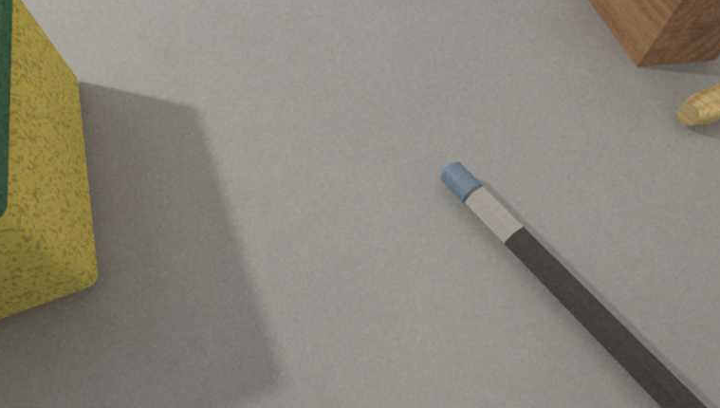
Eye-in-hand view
> Does the camera see the pencil located at [587, 309] from a shorter distance than the plug located at [717, 102]?
Yes.
> Does the camera see the point at [247, 82] from a shorter distance than the point at [586, 222]?
No.
> Does the camera see the point at [640, 33] from a shorter distance than the point at [46, 358]?
No.
> Estimate how far the pencil located at [587, 309] lies from the plug located at [717, 102] in the physical scene. Report lengths in m. No need to be exact. Just the number.
0.09
> dist the point at [586, 222] to the point at [640, 33], in m? No need to be exact. Just the number.
0.08
> the camera and the point at [64, 229] more than 0.19 meters apart?
No.
> Depth reading at the point at [517, 343], in m? No need to be exact. Just the number.
0.10
